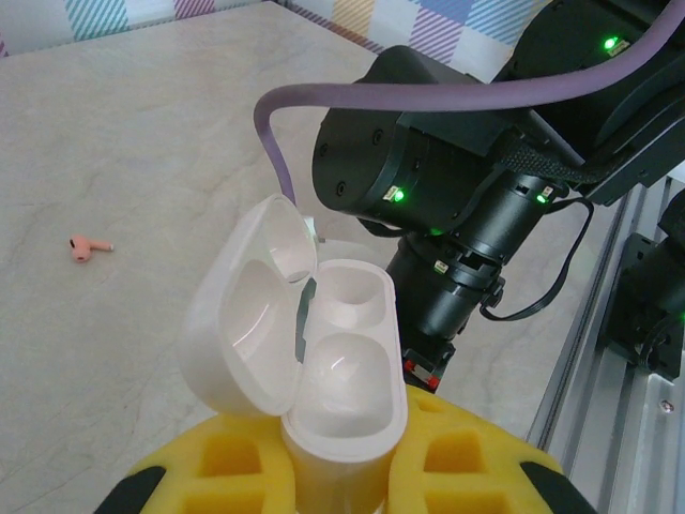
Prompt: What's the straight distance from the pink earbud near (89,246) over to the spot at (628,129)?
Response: roughly 369 mm

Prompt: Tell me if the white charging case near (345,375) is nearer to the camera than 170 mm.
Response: yep

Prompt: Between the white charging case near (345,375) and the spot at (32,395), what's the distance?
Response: Roughly 284 mm in a straight line.

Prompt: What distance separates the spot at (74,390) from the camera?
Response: Close to 277 mm.

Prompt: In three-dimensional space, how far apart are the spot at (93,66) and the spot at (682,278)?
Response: Somewhere around 706 mm.

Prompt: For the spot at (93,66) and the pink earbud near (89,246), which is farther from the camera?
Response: the spot at (93,66)

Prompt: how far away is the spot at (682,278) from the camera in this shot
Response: Maybe 388 mm.

